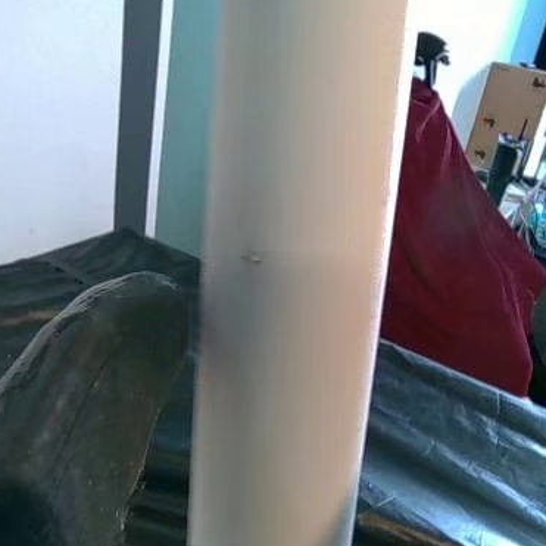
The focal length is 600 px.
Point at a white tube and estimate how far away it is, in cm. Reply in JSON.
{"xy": [315, 47], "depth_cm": 8.5}
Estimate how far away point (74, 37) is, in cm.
77.9
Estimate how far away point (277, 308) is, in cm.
9.4
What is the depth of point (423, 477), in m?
0.54
